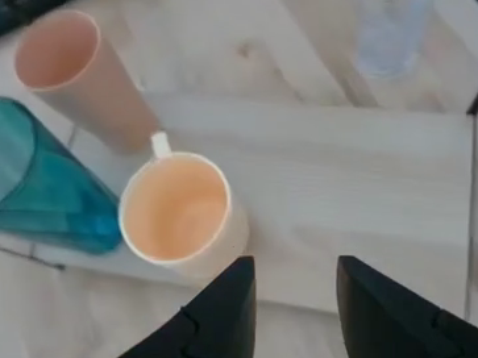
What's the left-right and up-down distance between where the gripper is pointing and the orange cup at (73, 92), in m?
0.154 metres left / 0.025 metres up.
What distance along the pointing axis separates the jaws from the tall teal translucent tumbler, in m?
0.190 metres.
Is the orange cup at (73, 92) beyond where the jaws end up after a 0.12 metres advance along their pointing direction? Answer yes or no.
Yes.
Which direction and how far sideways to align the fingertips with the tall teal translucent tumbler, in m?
0.193 metres left.
